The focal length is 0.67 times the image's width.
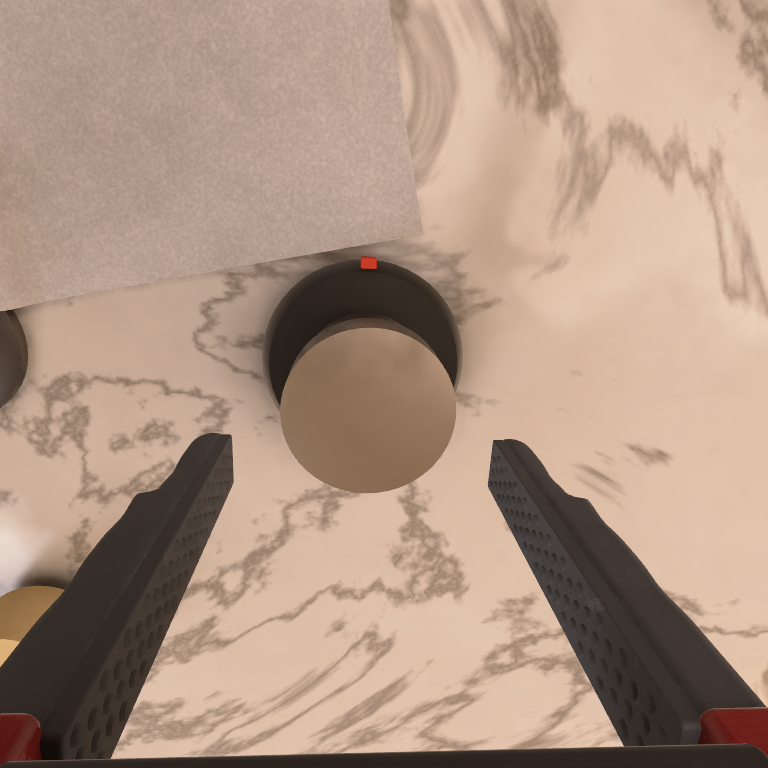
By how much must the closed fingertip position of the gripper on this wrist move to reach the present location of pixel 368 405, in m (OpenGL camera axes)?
(-0.002, 0.013, -0.106)

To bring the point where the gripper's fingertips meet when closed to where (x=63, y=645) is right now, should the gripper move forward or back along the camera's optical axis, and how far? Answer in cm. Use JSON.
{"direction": "back", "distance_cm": 8.8}

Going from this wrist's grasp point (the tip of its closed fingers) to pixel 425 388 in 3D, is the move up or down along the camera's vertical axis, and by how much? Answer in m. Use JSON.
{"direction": "up", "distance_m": 0.022}

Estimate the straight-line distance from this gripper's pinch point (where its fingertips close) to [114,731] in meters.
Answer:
0.098

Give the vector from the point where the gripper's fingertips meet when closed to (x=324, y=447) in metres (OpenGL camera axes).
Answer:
(-0.025, -0.009, -0.111)

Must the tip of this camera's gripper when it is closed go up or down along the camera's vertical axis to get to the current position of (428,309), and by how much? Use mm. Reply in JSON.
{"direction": "up", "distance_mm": 75}

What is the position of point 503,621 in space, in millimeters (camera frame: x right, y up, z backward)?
(109, -216, -478)

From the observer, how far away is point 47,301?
0.370m

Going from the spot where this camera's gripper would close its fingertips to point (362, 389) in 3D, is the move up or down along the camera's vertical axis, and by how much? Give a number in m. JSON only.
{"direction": "up", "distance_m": 0.022}

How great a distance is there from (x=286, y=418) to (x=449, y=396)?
8.5 centimetres

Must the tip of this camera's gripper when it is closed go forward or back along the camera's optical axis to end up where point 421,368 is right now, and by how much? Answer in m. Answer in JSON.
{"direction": "forward", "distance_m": 0.102}

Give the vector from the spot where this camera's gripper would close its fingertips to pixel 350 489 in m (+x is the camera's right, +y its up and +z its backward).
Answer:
(-0.012, -0.033, -0.120)

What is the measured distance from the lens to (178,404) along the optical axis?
39.8 centimetres

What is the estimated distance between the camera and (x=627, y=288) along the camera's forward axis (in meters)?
0.394

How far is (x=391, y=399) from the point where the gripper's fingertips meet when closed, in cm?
10.8

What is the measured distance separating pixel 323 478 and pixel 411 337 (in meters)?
0.090

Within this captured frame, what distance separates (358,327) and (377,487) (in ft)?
0.291

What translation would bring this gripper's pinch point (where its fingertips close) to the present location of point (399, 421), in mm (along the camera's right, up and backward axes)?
(15, 5, -110)

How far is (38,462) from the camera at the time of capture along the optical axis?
1.327 feet

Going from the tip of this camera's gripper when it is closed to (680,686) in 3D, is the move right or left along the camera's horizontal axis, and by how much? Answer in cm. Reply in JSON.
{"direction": "right", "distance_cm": 5.0}
